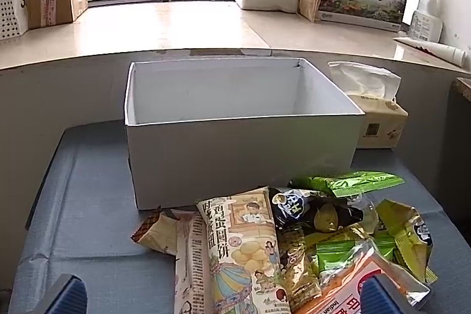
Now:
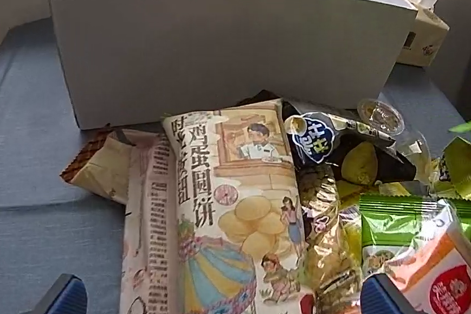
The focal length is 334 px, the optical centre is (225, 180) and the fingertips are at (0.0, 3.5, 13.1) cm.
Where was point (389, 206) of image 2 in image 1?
[336, 248]
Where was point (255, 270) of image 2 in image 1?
[251, 277]
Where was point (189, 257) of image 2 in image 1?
[216, 274]
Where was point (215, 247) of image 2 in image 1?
[230, 267]
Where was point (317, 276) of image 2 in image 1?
[291, 286]
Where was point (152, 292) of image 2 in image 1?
[194, 297]
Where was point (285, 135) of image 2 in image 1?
[271, 206]
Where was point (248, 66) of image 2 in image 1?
[249, 165]
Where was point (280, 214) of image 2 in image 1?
[264, 249]
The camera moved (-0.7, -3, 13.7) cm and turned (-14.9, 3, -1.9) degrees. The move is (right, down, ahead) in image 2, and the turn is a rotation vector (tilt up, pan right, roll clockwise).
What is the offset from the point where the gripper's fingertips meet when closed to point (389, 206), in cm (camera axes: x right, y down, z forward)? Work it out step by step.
In image 1: (336, 248)
Lens distortion: large, but it has little effect on this depth
With the camera's turn undone = (336, 248) rotated by (14.9, -3, 1.9) degrees = (314, 163)
Parallax in x = 314 − 389 = -75 px
Pixels from centre = 314 − 225 = 89 px
Depth = (focal length × move right − pixels from centre × move ahead) / parallax = (334 × (-0.7) − 89 × 13.7) / (-75) = (-233.8 − 1219.3) / (-75) = -1453.1 / (-75) = 19.4 cm
Right of the camera ≈ 10.5 cm
Down from the camera ≈ 1.7 cm
Offset = (right, down, depth) − fingertips = (10.5, 1.7, 19.4) − (0.0, 3.5, 13.1) = (10.5, -1.8, 6.3) cm
Is that point where the fingertips would close? no
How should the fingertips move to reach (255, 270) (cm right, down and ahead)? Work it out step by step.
In image 1: (251, 277)
Lens distortion: small
With the camera's turn undone = (251, 277) rotated by (14.9, -3, 1.9) degrees = (231, 188)
Parallax in y = 188 − 270 = -82 px
Pixels from centre = 188 − 180 = 8 px
Depth = (focal length × move down − pixels from centre × move ahead) / parallax = (334 × (-3) − 8 × 13.7) / (-82) = (-1002 − 109.6) / (-82) = -1111.6 / (-82) = 13.6 cm
Right of the camera = (x − centre x) × depth / focal length = (255 − 225) × 13.6 / 334 = 1.2 cm
Down from the camera = (y − centre y) × depth / focal length = (270 − 180) × 13.6 / 334 = 3.7 cm
Offset = (right, down, depth) − fingertips = (1.2, 3.7, 13.6) − (0.0, 3.5, 13.1) = (1.2, 0.2, 0.5) cm
Is that point where the fingertips would close? yes
